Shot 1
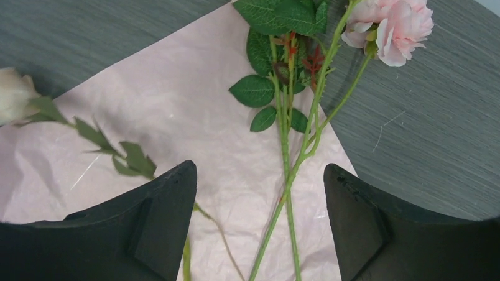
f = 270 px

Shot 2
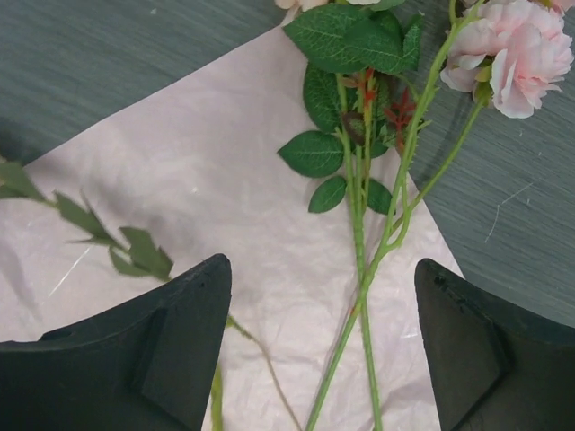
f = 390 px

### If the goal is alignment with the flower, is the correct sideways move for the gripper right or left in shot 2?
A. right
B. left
A

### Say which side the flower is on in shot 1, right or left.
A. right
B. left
A

